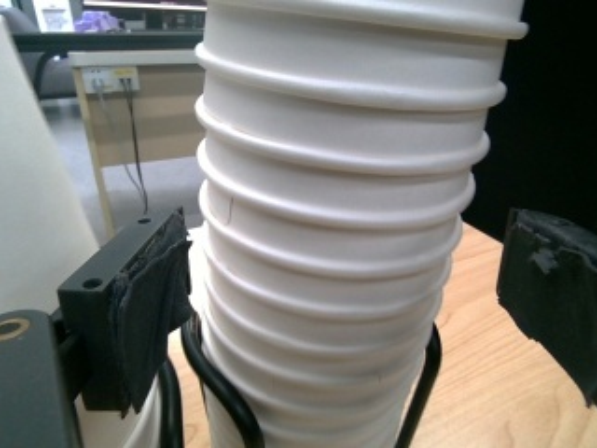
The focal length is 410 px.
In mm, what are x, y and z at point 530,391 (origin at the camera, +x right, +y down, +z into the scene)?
(169, 122, 290)

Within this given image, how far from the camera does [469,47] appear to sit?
8.5 cm

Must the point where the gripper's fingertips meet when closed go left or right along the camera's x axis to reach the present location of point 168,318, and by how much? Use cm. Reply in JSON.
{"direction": "left", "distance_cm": 4.0}

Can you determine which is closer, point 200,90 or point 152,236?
point 152,236

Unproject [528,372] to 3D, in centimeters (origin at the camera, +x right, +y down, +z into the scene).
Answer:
(17.6, 11.3, 30.5)

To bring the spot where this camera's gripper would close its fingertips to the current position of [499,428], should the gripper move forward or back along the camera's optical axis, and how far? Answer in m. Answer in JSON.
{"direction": "forward", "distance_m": 0.150}

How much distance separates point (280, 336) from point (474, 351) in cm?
26.2

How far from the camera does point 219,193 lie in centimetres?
11.0

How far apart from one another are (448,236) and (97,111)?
1501 mm

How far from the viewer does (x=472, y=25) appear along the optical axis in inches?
3.14

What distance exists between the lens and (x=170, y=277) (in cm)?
9.1

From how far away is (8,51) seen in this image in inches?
3.15

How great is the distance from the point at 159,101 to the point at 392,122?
152.5 cm

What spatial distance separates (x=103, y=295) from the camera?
0.065 metres

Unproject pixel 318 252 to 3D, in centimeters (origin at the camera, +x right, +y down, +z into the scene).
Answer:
(0.5, 0.7, 10.2)

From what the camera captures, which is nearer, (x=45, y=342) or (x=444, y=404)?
(x=45, y=342)

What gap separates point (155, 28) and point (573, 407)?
185.3 centimetres

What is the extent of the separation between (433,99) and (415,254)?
0.135ft

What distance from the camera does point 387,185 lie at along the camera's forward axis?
9.4 centimetres

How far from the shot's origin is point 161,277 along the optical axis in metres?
0.086

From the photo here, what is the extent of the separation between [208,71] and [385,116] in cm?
4.0

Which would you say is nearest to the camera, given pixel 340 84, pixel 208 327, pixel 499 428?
pixel 340 84

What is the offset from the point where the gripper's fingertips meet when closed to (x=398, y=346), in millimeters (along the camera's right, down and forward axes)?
(19, 30, 10)

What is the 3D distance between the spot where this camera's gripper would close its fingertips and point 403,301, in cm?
2.4

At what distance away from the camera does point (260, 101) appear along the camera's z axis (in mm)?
91

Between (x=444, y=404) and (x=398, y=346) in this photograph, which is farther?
(x=444, y=404)

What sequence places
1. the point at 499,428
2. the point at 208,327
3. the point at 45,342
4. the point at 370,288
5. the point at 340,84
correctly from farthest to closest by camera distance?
1. the point at 499,428
2. the point at 208,327
3. the point at 370,288
4. the point at 340,84
5. the point at 45,342
